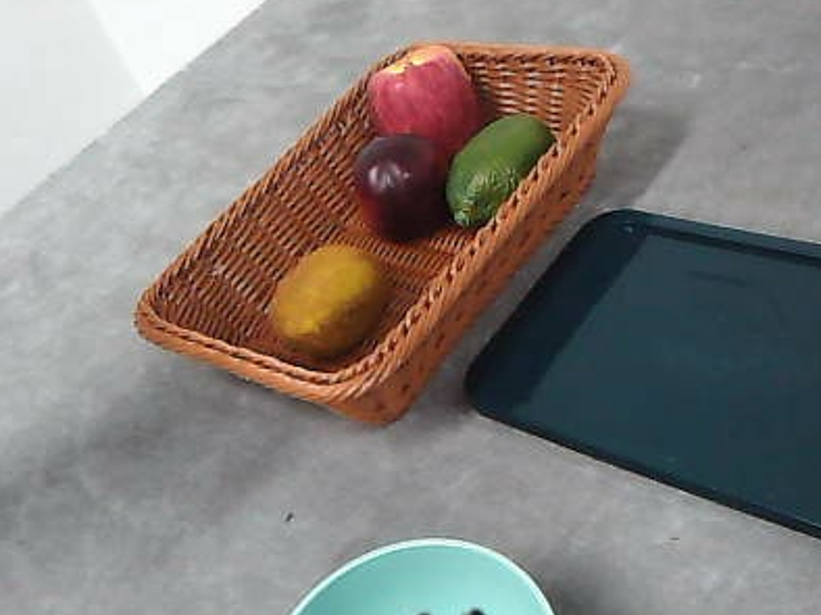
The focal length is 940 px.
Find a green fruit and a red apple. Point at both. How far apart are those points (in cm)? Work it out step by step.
Green fruit: at (494, 167), depth ≈ 53.4 cm
Red apple: at (424, 96), depth ≈ 58.2 cm
Difference across the image ≈ 7.0 cm
Depth difference = 58.2 - 53.4 = 4.8 cm
Total distance = √(difference across the image² + depth difference²) = √(7.0² + 4.8²) = 8.5 cm
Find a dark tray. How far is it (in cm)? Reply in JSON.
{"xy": [782, 386], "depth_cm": 44.2}
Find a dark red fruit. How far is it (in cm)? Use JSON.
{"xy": [399, 180], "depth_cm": 55.2}
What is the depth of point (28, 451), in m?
0.585
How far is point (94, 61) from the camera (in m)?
1.413
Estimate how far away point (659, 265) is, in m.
0.519
